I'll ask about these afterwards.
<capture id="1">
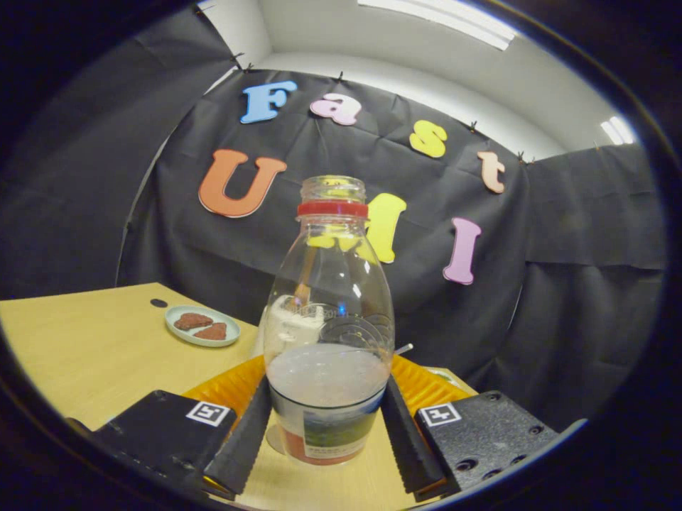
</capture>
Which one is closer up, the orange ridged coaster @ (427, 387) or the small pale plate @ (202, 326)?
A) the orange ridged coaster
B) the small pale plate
A
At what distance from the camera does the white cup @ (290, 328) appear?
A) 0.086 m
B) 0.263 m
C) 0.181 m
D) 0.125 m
A
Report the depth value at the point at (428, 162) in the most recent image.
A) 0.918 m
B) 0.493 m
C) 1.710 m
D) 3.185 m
A
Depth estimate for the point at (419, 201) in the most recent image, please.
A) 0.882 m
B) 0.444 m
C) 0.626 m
A
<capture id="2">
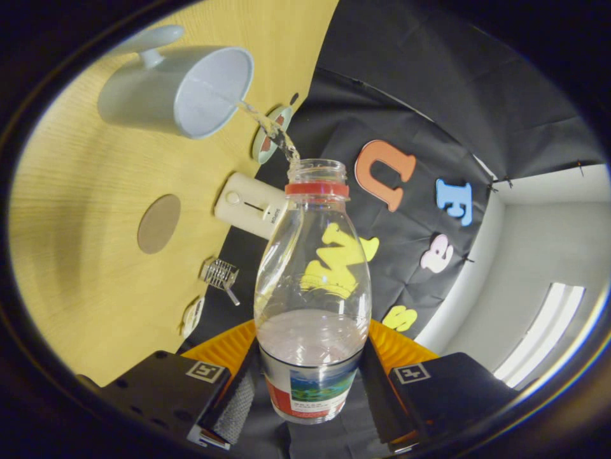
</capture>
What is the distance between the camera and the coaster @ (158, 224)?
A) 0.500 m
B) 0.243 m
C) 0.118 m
B
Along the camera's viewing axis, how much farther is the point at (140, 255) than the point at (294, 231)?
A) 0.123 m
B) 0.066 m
A
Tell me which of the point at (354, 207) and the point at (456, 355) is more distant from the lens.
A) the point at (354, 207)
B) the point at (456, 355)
A
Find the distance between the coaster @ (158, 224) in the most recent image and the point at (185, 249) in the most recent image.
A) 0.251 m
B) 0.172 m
B
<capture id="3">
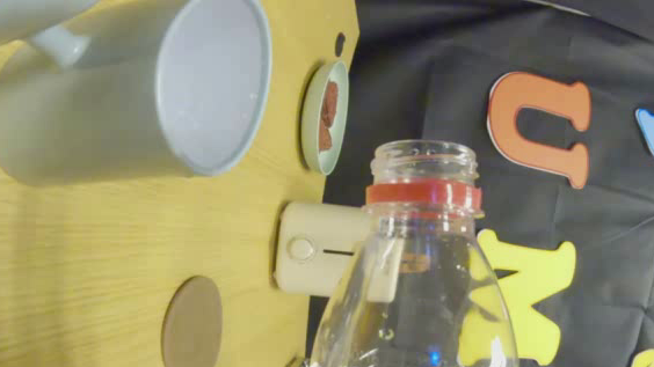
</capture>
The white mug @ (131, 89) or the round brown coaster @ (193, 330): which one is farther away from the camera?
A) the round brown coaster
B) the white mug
A
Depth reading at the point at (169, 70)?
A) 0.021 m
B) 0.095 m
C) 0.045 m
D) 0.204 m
B
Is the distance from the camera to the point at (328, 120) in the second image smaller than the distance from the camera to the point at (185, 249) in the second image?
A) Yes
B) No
B
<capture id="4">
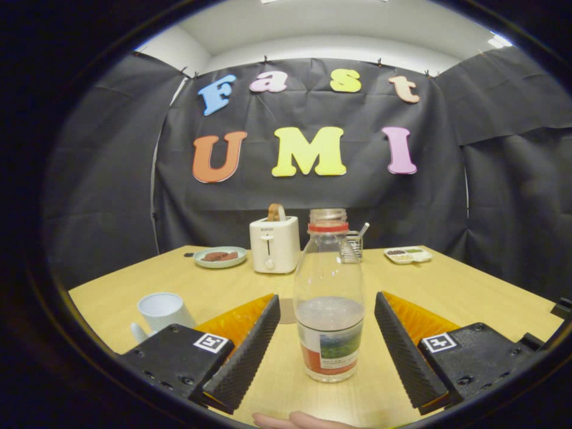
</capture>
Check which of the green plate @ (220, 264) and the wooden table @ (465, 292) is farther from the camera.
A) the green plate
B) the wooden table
A
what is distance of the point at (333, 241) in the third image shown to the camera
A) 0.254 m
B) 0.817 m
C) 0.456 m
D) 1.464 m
C
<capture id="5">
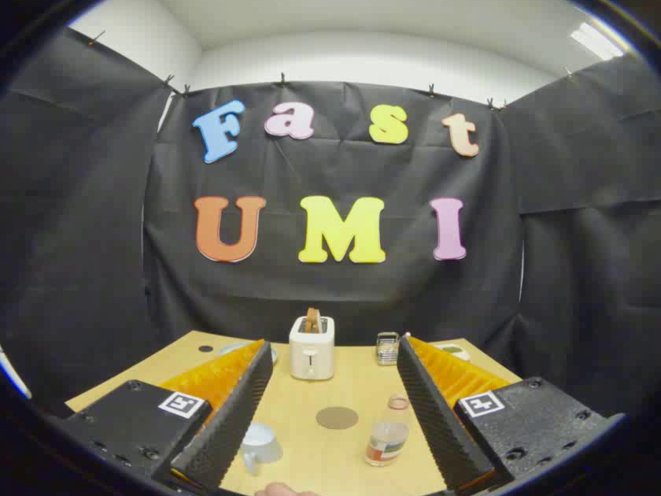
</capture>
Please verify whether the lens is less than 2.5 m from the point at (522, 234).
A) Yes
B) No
A
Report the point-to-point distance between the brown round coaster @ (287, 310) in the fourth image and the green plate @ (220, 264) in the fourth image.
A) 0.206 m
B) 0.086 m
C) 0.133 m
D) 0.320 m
D
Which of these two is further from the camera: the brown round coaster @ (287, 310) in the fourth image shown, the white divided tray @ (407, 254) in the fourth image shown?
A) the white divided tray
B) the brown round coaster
A
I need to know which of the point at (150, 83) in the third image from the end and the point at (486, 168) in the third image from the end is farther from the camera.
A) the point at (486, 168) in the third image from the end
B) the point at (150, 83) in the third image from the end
A
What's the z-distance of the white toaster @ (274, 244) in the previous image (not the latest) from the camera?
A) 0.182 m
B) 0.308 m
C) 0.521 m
C
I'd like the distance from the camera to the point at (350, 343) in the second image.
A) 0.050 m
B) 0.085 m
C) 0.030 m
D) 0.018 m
B
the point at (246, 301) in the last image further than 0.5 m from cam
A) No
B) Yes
B
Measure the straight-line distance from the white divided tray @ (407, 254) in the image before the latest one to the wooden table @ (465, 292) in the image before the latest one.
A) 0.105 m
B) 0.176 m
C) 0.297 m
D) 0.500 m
C
